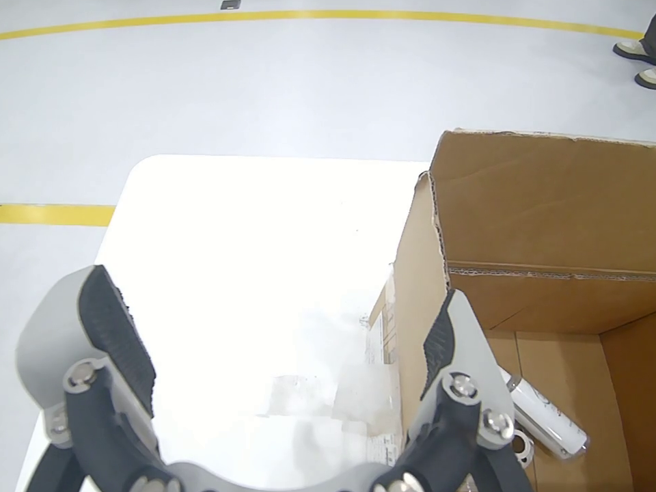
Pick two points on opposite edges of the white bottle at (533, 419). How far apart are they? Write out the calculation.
Actual size ≈ 4.0 cm
Opposite edges: (524, 430), (549, 402)
Size in the image = √((549 - 524)² + (430 - 402)²) = 38 px
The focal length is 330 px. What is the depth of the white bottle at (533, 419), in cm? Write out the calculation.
Depth = focal length · actual size / size in the image = 330 · 4.0 / 38 = 34.7 cm
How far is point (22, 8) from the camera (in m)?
2.121
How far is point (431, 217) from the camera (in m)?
0.174
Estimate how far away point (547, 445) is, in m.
0.330
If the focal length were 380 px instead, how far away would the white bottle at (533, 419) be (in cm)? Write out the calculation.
Depth = focal length · actual size / size in the image = 380 · 4.0 / 38 = 40.0 cm
